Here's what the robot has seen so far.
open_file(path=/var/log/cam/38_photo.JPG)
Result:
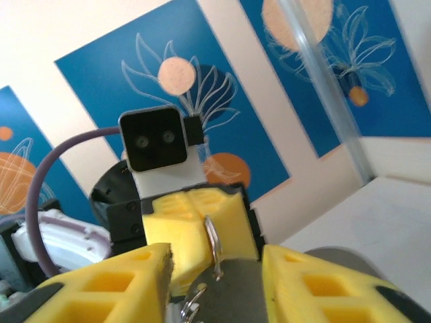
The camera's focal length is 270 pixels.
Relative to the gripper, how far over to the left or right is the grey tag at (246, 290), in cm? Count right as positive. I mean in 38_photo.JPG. 1.0
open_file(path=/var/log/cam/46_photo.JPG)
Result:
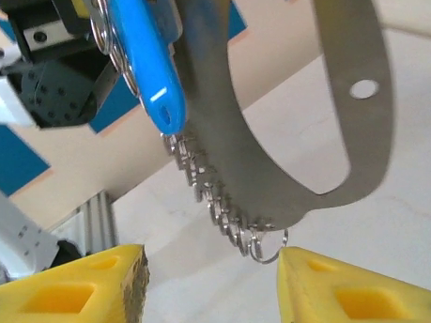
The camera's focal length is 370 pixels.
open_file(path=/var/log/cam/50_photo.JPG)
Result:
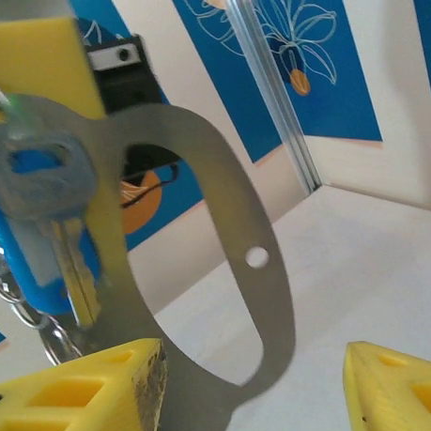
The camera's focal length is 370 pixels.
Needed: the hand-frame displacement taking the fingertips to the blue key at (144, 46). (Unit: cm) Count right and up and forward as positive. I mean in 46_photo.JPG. (-1.9, 4.8, 3.0)
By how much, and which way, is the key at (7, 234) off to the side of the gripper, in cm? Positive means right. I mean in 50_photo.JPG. -6.4
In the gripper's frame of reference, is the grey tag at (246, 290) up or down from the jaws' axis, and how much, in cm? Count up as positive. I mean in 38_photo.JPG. -1.2
